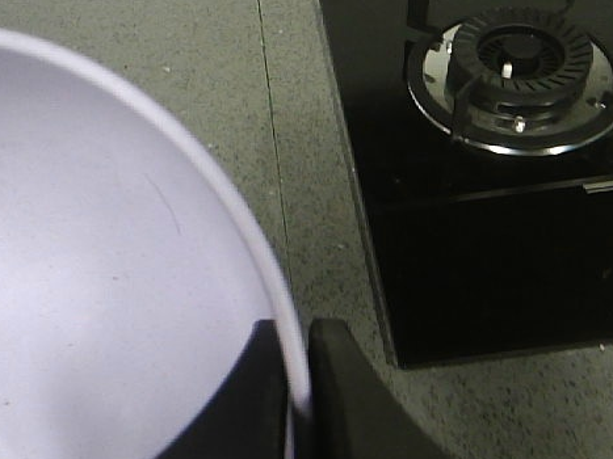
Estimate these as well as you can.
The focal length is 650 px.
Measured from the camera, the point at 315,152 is 50.8 centimeters away.
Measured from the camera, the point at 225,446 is 7.6 centimeters away.
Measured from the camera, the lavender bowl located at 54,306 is 15.5 centimeters away.
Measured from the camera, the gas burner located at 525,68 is 50.5 centimeters away.
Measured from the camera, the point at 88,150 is 13.5 centimeters away.
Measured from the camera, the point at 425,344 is 40.5 centimeters away.
